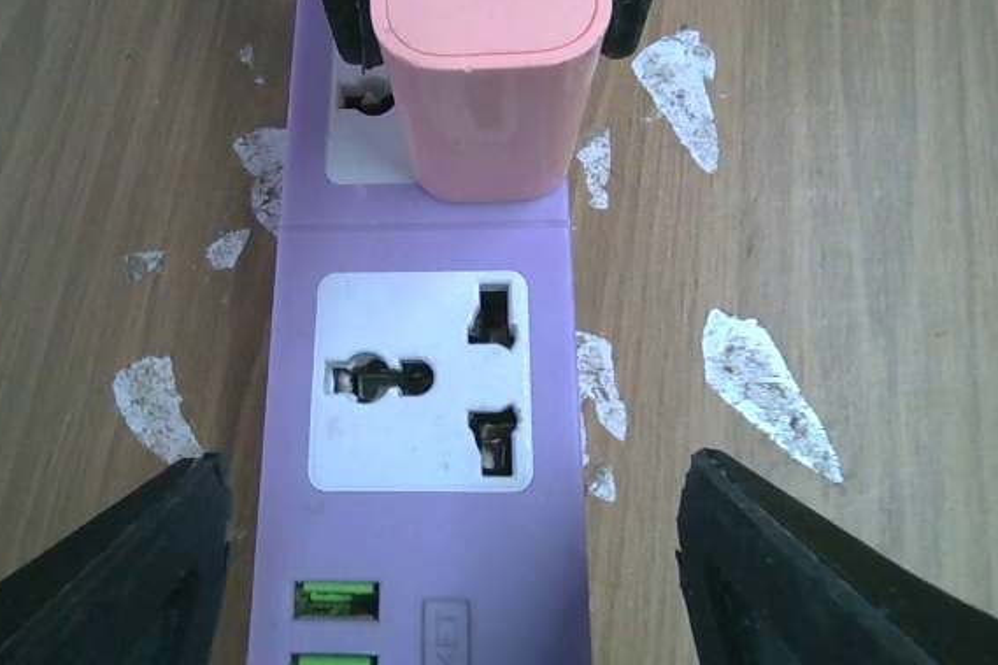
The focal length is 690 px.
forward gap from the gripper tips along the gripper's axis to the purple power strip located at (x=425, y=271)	2.8 cm
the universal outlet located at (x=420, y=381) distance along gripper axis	1.7 cm
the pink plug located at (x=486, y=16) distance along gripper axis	0.9 cm
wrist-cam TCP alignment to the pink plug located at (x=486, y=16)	0.4 cm to the right / 6.2 cm up
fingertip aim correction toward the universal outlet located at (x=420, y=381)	0.5 cm to the left / 0.7 cm up
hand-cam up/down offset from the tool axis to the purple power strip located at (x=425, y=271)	2.1 cm up
